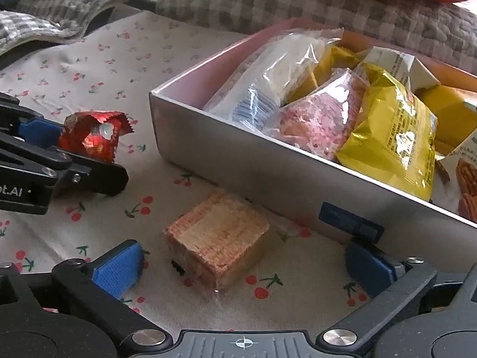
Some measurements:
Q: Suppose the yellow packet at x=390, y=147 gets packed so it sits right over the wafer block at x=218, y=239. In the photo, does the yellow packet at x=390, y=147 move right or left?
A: Left.
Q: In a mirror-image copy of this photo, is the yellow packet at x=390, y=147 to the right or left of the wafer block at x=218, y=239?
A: Left.
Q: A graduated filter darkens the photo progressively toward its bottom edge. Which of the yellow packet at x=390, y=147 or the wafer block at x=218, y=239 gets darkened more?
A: The wafer block.
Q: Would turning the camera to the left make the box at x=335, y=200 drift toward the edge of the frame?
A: Yes.
